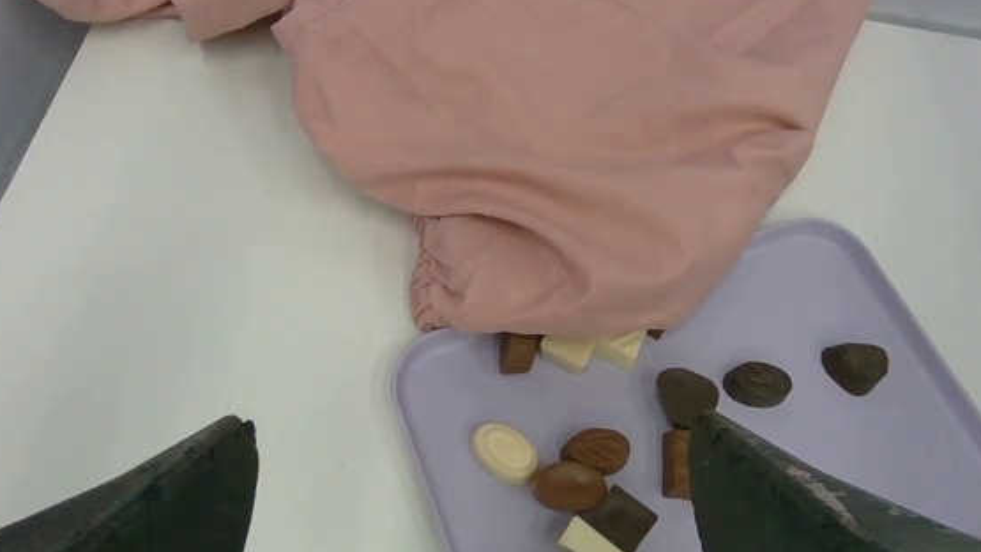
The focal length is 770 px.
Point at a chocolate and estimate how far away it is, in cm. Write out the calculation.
Pixel: (621, 517)
Endpoints: (599, 501), (644, 535)
Apparent size = √((644 - 599)² + (535 - 501)²) = 56 px
True size ≈ 2.7 cm
Depth = focal length · true size / apparent size = 770 · 2.7 / 56 = 37.1 cm
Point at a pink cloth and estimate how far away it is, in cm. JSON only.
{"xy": [564, 75], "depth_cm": 45.6}
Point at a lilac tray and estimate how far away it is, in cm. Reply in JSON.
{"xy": [902, 441], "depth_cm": 42.5}
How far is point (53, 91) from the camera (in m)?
0.51
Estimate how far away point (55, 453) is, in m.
0.38
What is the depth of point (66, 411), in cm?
39.4
